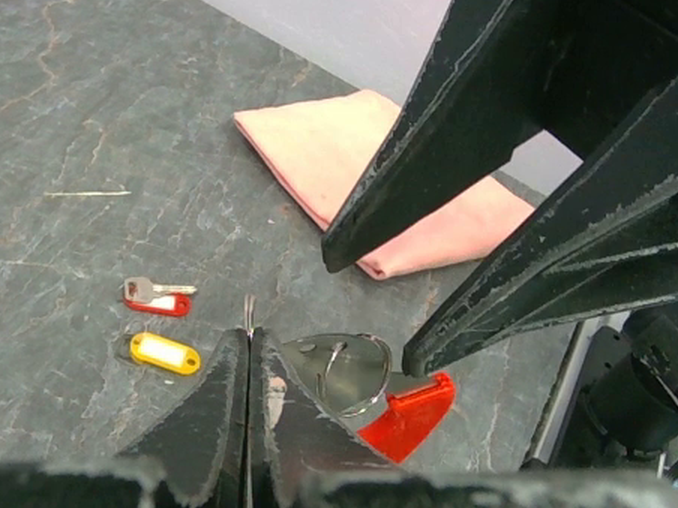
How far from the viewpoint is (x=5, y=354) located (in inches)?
15.37

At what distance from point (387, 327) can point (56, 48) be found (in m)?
0.443

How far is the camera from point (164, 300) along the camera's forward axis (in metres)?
0.461

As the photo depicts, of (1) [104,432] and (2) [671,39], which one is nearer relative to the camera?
(2) [671,39]

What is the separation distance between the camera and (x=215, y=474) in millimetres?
71

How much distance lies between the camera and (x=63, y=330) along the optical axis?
16.40 inches

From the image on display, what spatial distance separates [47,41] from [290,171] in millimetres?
301

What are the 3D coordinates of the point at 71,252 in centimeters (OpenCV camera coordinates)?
(-20.1, -0.1, 46.5)

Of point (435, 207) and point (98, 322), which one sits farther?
point (98, 322)

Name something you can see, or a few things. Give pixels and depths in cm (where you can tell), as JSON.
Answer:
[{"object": "loose red key", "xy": [156, 295], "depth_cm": 46.0}, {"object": "ring", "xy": [344, 366]}, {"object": "yellow key", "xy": [164, 352], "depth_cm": 42.5}]

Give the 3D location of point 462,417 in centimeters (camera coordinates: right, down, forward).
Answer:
(8.8, 11.9, 48.2)

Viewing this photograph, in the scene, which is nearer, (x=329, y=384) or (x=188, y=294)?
(x=329, y=384)

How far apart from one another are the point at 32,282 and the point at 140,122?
0.728 feet

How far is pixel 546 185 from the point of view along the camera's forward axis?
765 millimetres

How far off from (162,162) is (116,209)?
7.8cm

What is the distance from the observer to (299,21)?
813 mm

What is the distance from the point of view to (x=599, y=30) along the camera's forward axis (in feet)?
0.540

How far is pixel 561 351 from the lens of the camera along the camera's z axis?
1.867 ft
